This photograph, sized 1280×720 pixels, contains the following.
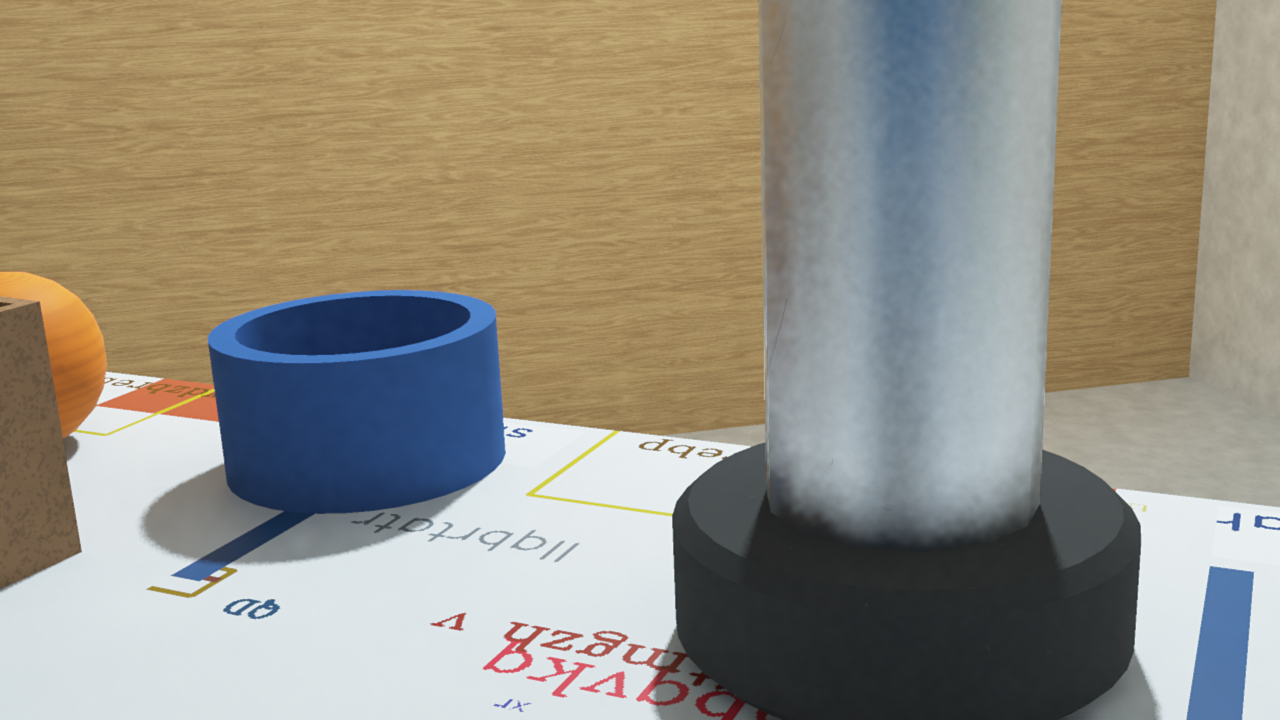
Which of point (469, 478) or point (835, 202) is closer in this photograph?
point (835, 202)

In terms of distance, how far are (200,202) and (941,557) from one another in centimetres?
287.5

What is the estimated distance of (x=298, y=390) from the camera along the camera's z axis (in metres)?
0.408

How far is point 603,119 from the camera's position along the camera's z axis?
308.9cm

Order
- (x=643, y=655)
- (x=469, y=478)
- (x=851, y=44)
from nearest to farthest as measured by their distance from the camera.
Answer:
(x=851, y=44) → (x=643, y=655) → (x=469, y=478)

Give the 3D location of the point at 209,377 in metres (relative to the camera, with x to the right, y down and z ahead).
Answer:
(-0.961, 0.039, 3.055)

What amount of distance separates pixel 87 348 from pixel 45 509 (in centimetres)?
10.2

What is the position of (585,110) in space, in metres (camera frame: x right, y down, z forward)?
(-0.123, -0.561, 3.075)

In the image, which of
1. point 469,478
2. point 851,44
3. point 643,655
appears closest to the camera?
point 851,44

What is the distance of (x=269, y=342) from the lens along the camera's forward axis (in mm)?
469

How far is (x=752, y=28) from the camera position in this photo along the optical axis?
10.190 ft

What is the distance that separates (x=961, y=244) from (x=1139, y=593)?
0.409 ft

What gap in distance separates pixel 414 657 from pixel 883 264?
0.147 metres

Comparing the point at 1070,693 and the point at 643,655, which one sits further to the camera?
the point at 643,655

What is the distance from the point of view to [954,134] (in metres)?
0.267

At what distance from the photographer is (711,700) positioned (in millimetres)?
303

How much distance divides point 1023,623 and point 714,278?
2.984 metres

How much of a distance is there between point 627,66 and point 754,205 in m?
0.445

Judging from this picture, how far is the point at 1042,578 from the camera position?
0.910 feet

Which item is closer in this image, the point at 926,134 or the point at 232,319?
the point at 926,134

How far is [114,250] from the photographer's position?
294.0cm

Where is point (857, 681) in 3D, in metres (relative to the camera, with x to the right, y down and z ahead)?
(0.044, 0.065, 0.278)

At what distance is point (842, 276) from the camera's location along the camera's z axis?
28.0cm
